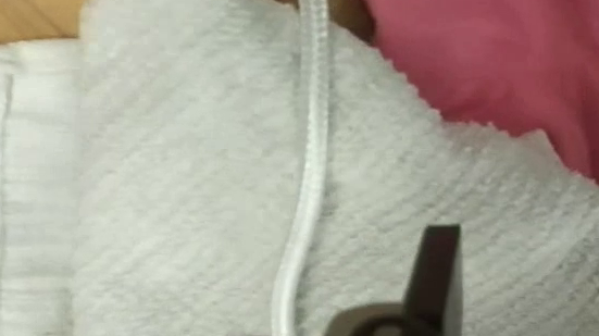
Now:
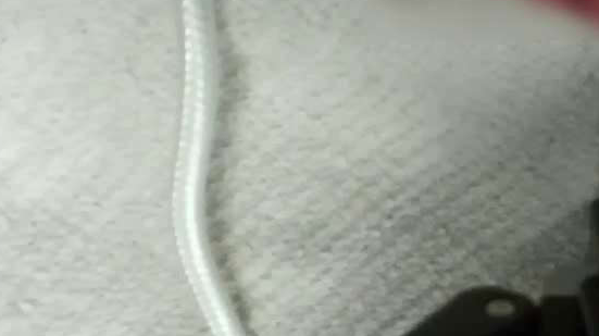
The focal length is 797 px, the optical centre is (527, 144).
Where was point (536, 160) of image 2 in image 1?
[543, 277]
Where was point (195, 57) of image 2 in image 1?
[305, 185]
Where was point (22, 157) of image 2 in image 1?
[159, 249]
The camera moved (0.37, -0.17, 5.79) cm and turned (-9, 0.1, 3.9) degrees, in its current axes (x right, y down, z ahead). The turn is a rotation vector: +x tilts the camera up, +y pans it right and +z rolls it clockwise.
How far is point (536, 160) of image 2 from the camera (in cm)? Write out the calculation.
In image 1: (543, 277)
Lens distortion: small
Corrected for the turn = (543, 277) rotated by (9, -0.1, -3.9) degrees = (546, 149)
Shift in y = 149 - 160 = -11 px
Pixels from centre = 149 - 144 = 5 px
Depth = (focal length * move down - pixels from centre * move ahead) / shift = (797 * (-0.17) - 5 * 5.79) / (-11) = (-135.49 - 28.95) / (-11) = -164.44 / (-11) = 14.9 cm
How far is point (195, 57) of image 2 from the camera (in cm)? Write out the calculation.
In image 1: (305, 185)
Lens distortion: small
Corrected for the turn = (305, 185) rotated by (9, -0.1, -3.9) degrees = (302, 75)
Shift in x = 302 - 195 = 107 px
Pixels from centre = 302 - 527 = -225 px
Depth = (focal length * move right - pixels from centre * move ahead) / shift = (797 * 0.37 - (-225) * 5.79) / 107 = (294.89 - (-1302.75)) / 107 = 1597.64 / 107 = 14.9 cm
